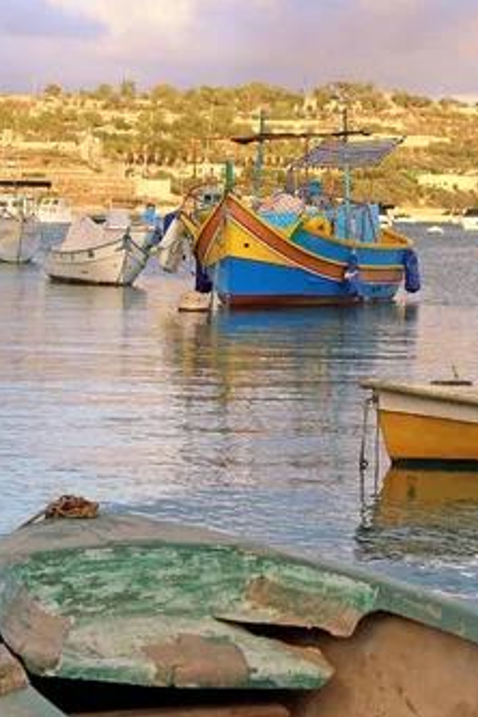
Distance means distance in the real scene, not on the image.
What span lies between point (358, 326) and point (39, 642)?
27.0 metres

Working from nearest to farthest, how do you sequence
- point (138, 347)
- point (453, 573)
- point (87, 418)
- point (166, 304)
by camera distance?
point (453, 573) < point (87, 418) < point (138, 347) < point (166, 304)

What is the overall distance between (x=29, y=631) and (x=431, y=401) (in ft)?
25.6

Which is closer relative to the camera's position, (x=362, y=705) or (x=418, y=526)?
(x=362, y=705)

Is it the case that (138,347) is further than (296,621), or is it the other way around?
(138,347)

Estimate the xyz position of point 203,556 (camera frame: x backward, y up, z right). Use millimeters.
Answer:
(-6492, -865, -155)

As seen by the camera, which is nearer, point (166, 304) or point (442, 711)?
point (442, 711)

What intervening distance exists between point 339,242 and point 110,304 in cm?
612

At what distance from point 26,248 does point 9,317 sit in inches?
969

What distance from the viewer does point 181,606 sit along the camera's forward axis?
6.32 meters

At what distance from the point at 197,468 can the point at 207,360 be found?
10.4 meters

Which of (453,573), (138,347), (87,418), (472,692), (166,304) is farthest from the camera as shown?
(166,304)

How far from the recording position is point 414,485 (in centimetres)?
1341

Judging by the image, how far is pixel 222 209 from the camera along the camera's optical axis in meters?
34.9

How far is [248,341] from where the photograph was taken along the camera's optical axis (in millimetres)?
28427

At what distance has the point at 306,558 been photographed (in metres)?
6.35

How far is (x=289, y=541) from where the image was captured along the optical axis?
11.3 m

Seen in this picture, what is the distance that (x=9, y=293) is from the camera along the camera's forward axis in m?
40.1

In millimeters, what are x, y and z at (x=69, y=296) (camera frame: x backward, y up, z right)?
(-40671, 1732, -4686)

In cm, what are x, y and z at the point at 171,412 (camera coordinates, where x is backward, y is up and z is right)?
(-1851, -67, -85)

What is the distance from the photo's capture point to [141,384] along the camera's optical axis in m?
21.3

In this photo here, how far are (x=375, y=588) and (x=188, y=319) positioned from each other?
2779 centimetres

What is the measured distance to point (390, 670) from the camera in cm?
589
